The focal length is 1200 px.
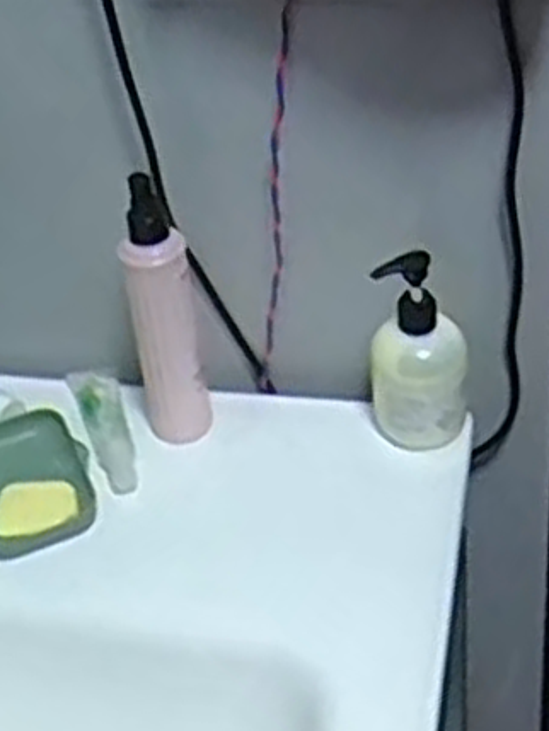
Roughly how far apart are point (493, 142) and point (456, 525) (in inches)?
10.37

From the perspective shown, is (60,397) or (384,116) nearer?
(384,116)

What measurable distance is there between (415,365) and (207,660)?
0.774ft

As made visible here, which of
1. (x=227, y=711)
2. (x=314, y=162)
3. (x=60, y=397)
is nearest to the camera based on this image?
(x=227, y=711)

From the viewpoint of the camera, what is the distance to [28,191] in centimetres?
90.9

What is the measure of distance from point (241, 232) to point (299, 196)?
58 mm

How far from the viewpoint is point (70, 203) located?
91.4 cm

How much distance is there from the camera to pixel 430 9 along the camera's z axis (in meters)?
0.728

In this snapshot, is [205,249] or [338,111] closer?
[338,111]

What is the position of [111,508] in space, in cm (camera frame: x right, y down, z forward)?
(-11.1, 9.7, 84.7)

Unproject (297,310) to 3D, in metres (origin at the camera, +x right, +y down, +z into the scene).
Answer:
(0.017, -0.042, 0.908)

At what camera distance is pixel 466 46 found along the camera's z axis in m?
0.751

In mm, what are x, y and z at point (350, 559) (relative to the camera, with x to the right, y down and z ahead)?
(51, 127, 812)

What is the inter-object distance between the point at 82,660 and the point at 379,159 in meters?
0.384

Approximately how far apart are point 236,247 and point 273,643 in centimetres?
29.3

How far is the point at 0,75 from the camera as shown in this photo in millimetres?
839

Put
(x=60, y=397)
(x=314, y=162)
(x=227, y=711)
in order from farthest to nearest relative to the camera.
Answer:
(x=60, y=397), (x=314, y=162), (x=227, y=711)

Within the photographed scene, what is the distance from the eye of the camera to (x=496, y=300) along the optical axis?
34.73 inches

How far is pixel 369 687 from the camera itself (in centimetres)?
74.0

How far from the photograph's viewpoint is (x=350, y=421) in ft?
2.971

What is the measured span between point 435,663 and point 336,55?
0.388 metres

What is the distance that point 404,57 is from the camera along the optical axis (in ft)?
2.504
